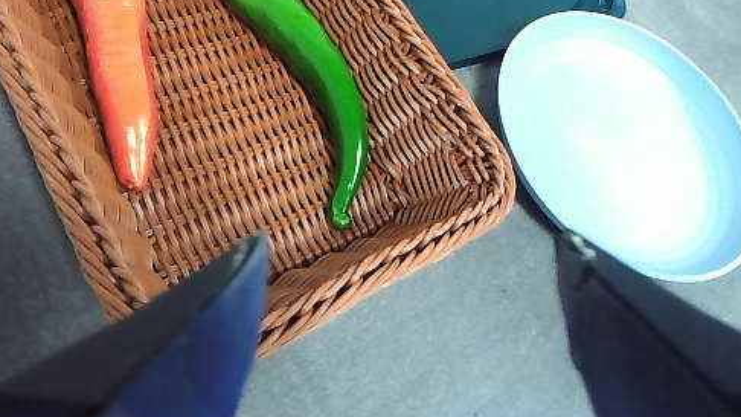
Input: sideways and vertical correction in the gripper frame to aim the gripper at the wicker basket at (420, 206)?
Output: 0.3 cm right / 9.9 cm down
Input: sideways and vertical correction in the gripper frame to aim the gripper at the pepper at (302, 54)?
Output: 6.0 cm left / 2.7 cm down
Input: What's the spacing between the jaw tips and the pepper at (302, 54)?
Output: around 25.1 cm
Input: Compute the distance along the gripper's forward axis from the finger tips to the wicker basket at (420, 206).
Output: around 20.6 cm
